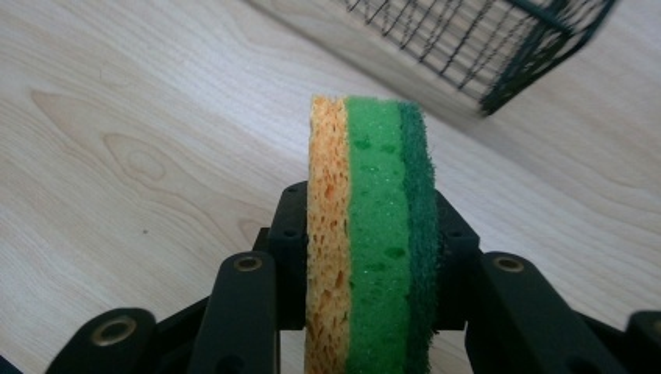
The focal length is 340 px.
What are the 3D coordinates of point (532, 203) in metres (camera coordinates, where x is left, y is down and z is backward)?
(-0.107, 0.009, -0.178)

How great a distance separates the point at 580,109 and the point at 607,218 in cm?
5.9

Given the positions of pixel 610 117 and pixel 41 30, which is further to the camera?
pixel 41 30

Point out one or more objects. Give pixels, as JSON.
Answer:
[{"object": "sponge", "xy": [373, 234]}]

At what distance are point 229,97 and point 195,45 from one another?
0.131 feet

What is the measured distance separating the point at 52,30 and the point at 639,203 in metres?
0.35

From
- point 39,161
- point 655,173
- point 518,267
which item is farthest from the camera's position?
point 39,161

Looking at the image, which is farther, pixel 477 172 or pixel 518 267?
pixel 477 172

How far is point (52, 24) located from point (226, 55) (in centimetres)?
11.5

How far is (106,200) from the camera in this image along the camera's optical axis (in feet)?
0.63

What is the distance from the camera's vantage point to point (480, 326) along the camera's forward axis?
0.221 ft

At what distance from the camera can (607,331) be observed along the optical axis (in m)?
0.06

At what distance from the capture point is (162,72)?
0.20 meters

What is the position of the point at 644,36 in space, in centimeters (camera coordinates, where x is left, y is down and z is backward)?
(-17.2, -8.2, -18.4)

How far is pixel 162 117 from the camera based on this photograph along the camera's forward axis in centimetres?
19.7

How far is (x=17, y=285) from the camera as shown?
190 millimetres

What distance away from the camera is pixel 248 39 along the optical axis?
0.655ft

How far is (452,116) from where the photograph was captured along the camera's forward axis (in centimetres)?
18.7
